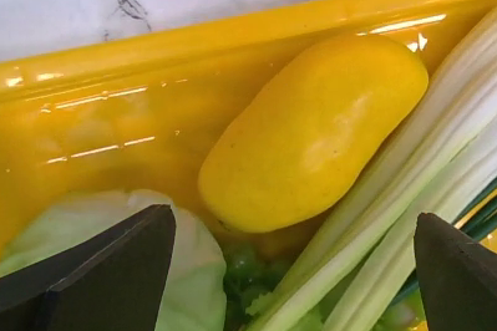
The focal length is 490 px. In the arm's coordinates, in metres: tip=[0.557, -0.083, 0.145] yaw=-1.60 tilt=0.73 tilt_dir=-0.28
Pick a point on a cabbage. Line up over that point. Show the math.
Cabbage: pixel (189, 322)
Spot straight below the gripper: (264, 181)
Gap right in the picture ≈ -0.033 m
Gap up in the picture ≈ -0.052 m
Picture right, in the arm's axes = (cos(yaw), sin(yaw)) = (cos(-1.60), sin(-1.60)) = (-0.029, -1.000)
Picture up, in the arm's axes = (-sin(yaw), cos(yaw)) = (1.000, -0.029)
Move = gap right × picture right + gap up × picture up = -0.033 × (-0.029, -1.000) + (-0.052) × (1.000, -0.029) = (-0.051, 0.035) m
Goal = tip + move = (0.557, -0.083) + (-0.051, 0.035) = (0.506, -0.048) m
Length of the move = √((-0.051)² + 0.035²) = 0.062 m
Lined up before the move (within 0.02 m)? 0.062 ≥ 0.02, so no
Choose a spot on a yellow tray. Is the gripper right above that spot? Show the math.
Yellow tray: pixel (128, 113)
Spot straight below the gripper: (264, 181)
Gap right in the picture ≈ -0.062 m
Gap up in the picture ≈ 0.026 m
Picture right, in the arm's axes = (cos(yaw), sin(yaw)) = (cos(-1.60), sin(-1.60)) = (-0.029, -1.000)
Picture up, in the arm's axes = (-sin(yaw), cos(yaw)) = (1.000, -0.029)
Move = gap right × picture right + gap up × picture up = -0.062 × (-0.029, -1.000) + 0.026 × (1.000, -0.029) = (0.028, 0.061) m
Goal = tip + move = (0.557, -0.083) + (0.028, 0.061) = (0.585, -0.022) m
Length of the move = √(0.028² + 0.061²) = 0.067 m
Lined up (within 0.02 m)? 0.067 ≥ 0.02, so no
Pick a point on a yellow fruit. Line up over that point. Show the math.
Yellow fruit: pixel (295, 151)
Spot straight below the gripper: (264, 181)
Gap right in the picture ≈ 0.014 m
Gap up in the picture ≈ 0.013 m
Picture right, in the arm's axes = (cos(yaw), sin(yaw)) = (cos(-1.60), sin(-1.60)) = (-0.029, -1.000)
Picture up, in the arm's axes = (-sin(yaw), cos(yaw)) = (1.000, -0.029)
Move = gap right × picture right + gap up × picture up = 0.014 × (-0.029, -1.000) + 0.013 × (1.000, -0.029) = (0.013, -0.014) m
Goal = tip + move = (0.557, -0.083) + (0.013, -0.014) = (0.570, -0.097) m
Length of the move = √(0.013² + (-0.014)²) = 0.019 m
Lined up before the move (within 0.02 m)? 0.019 < 0.02, so yes
